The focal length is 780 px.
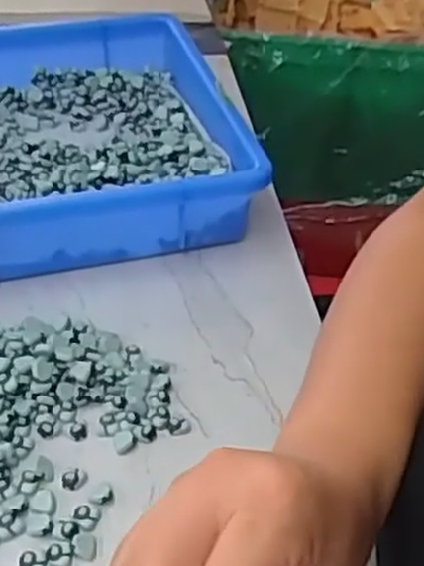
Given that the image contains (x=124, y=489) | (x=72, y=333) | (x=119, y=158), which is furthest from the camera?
(x=119, y=158)

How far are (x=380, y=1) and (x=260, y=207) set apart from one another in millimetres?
746

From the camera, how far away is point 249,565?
22.2 centimetres

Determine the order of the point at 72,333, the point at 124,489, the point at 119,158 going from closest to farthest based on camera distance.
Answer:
the point at 124,489 < the point at 72,333 < the point at 119,158

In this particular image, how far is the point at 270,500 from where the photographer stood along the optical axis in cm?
23.0

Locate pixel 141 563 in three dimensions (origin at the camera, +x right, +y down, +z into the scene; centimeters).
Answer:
(-2.1, 8.5, 23.0)

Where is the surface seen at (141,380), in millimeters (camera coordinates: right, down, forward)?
(-40, 55, 436)

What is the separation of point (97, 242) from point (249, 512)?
11.63 inches

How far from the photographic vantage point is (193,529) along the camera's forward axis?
23.2 centimetres

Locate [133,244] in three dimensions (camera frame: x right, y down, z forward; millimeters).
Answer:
(-51, -25, 512)

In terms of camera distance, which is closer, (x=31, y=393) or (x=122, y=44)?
(x=31, y=393)

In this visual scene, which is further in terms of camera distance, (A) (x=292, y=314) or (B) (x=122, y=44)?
(B) (x=122, y=44)

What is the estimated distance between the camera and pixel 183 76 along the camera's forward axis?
0.622m

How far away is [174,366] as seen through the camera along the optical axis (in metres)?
0.451

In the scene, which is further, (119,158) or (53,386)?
(119,158)

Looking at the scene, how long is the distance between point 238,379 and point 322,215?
2.141ft

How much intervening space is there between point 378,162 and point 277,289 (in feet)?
1.910

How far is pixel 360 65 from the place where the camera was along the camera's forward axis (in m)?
0.957

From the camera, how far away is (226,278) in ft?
1.688

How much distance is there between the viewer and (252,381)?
0.447 m

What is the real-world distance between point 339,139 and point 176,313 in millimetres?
598

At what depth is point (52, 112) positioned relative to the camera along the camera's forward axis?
25.34 inches

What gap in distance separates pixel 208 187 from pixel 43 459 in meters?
0.195
